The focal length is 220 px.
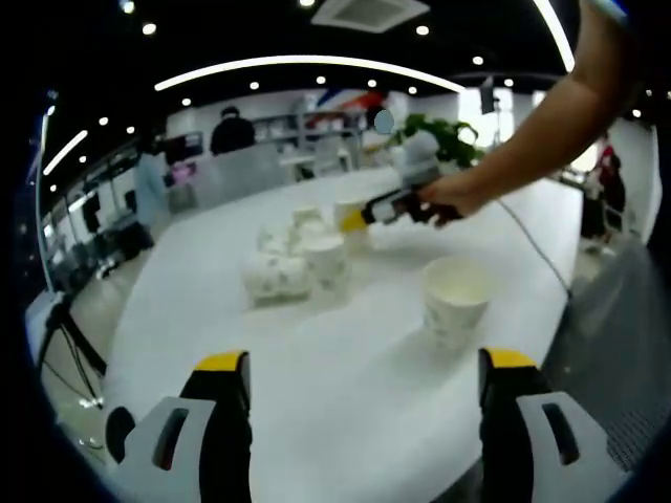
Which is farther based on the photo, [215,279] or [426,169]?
[215,279]

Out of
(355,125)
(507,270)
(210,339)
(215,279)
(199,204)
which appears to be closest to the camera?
(210,339)

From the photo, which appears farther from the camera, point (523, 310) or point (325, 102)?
point (325, 102)

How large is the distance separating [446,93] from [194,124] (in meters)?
6.122

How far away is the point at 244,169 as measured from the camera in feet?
3.222

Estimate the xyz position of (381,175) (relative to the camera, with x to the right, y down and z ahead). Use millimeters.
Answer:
(119, -437, 1130)

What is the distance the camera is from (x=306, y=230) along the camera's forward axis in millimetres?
363

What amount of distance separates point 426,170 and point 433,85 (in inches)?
258.48

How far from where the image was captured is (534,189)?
891mm

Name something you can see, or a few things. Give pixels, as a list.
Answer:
- upright cup [454,301]

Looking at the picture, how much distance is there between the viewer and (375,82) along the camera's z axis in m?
4.666

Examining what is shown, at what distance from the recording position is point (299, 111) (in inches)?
165.12

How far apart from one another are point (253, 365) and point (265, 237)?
0.222m

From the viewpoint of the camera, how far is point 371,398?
176mm

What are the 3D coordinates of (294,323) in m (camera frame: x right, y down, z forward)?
(-0.082, 0.084, 0.268)

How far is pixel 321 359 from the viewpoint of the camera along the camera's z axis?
0.219m

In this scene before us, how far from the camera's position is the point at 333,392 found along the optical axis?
0.184m

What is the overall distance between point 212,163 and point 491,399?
126.5 centimetres
